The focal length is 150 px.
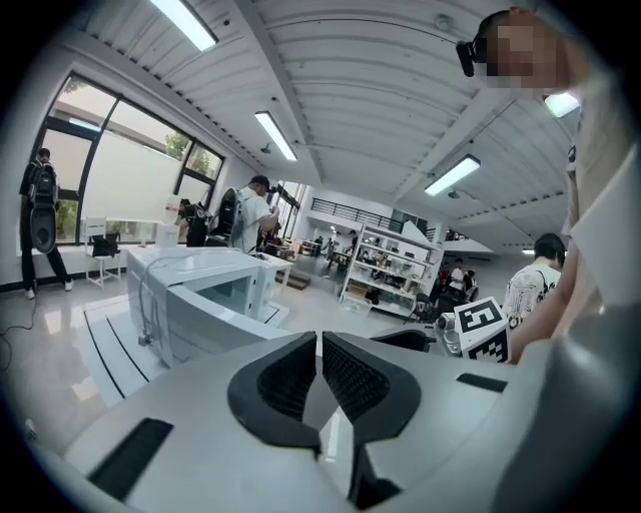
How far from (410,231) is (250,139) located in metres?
5.033

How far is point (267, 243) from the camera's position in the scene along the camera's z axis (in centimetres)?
481.4

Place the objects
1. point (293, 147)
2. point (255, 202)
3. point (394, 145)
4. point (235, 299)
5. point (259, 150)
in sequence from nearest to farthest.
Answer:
point (235, 299), point (255, 202), point (394, 145), point (293, 147), point (259, 150)

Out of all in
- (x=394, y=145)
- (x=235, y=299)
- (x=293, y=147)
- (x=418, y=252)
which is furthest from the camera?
(x=418, y=252)

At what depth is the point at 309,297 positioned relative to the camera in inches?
128.72

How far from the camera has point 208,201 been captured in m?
3.109

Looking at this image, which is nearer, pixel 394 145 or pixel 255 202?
pixel 255 202

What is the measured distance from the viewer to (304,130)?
1933 millimetres

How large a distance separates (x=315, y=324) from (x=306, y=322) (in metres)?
0.150

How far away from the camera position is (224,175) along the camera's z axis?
3006mm

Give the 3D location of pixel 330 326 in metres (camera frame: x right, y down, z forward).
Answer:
(0.154, 1.129, 2.357)

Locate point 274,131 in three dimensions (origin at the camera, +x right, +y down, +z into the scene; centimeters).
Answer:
(-63.8, -176.0, 171.7)

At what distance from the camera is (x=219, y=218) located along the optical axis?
1.194 metres

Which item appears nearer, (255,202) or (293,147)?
(255,202)

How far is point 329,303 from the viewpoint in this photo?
3.214 meters

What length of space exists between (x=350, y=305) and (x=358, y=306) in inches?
6.86

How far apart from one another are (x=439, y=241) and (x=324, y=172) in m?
3.440

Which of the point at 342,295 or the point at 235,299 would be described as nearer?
the point at 235,299

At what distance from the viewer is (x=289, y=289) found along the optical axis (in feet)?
11.081

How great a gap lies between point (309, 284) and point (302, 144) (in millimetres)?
3222

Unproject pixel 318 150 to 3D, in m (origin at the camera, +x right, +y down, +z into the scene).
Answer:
(-0.031, -2.059, 2.574)

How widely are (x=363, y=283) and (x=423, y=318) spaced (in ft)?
5.173

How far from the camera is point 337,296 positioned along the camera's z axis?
3.700 metres
